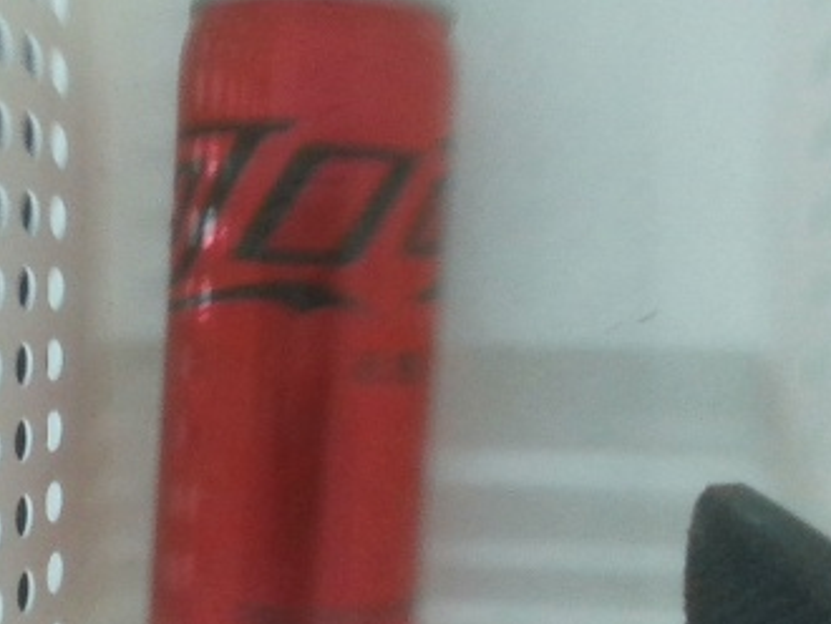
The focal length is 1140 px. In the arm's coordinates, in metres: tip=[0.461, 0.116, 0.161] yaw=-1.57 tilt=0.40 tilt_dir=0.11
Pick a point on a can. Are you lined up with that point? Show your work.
Can: pixel (305, 343)
Spot straight below the gripper: (357, 450)
Error right in the picture ≈ -0.009 m
Error up in the picture ≈ 0.021 m
Picture right, in the arm's axes = (cos(yaw), sin(yaw)) = (cos(-1.57), sin(-1.57)) = (0.001, -1.000)
Picture up, in the arm's axes = (-sin(yaw), cos(yaw)) = (1.000, 0.001)
Move = error right × picture right + error up × picture up = -0.009 × (0.001, -1.000) + 0.021 × (1.000, 0.001) = (0.021, 0.009) m
Goal = tip + move = (0.461, 0.116) + (0.021, 0.009) = (0.482, 0.125) m
Distance to move = √(0.021² + 0.009²) = 0.023 m
Lined up (within 0.02 m)? 0.023 ≥ 0.02, so no
